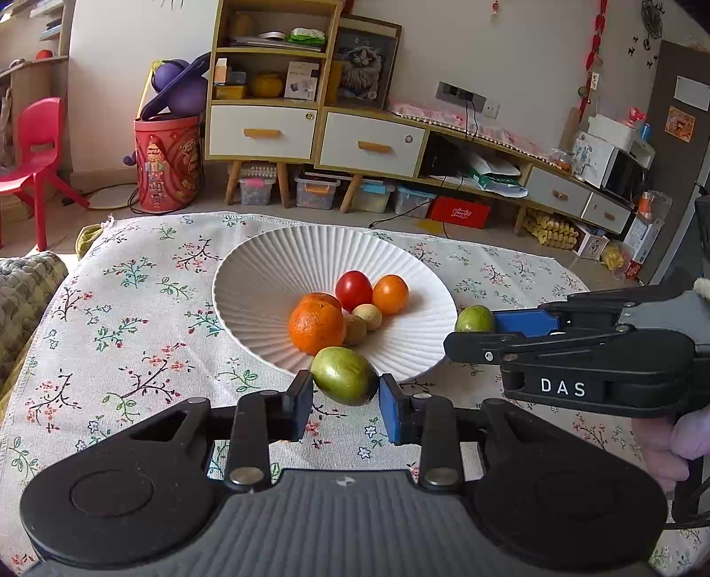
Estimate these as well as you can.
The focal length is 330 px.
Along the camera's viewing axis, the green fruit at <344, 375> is 14.6cm out.
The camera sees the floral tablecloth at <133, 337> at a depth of 23.4cm.
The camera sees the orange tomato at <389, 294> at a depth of 28.5cm.
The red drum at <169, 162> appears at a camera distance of 95.8cm.
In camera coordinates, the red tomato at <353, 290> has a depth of 29.1cm.
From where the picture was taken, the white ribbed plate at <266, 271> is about 30.1cm away.
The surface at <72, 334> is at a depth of 21.3cm.
